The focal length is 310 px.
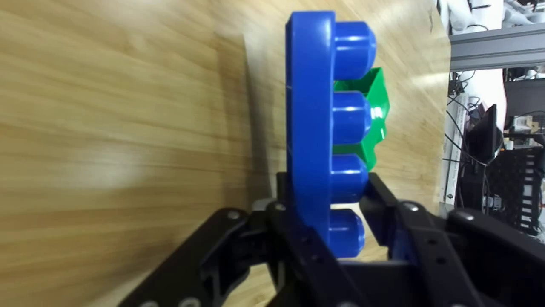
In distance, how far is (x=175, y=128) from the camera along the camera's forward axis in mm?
122

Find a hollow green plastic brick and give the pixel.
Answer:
(377, 123)

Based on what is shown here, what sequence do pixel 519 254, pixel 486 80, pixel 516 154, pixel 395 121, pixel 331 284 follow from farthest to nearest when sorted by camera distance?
pixel 516 154 → pixel 486 80 → pixel 395 121 → pixel 519 254 → pixel 331 284

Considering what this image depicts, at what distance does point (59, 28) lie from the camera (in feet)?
0.290

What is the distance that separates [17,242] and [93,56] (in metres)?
0.057

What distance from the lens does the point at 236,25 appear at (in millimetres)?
144

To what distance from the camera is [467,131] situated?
0.795m

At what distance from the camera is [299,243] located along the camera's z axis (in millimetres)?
95

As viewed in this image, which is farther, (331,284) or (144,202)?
(144,202)

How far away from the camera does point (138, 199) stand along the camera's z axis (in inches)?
4.39

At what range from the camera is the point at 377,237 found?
0.146m

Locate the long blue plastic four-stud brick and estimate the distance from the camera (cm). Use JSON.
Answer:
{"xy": [311, 112], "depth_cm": 13.4}

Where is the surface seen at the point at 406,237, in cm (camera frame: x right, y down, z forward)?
(4.4, 2.7, 10.3)

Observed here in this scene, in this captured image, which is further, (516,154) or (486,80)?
(516,154)

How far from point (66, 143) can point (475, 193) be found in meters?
0.823

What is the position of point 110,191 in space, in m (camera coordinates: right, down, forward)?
(-0.053, 0.012, 0.103)

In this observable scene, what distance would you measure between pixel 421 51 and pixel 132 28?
1.451 feet

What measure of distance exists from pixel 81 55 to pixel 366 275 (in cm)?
10.7

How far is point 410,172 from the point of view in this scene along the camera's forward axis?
436mm
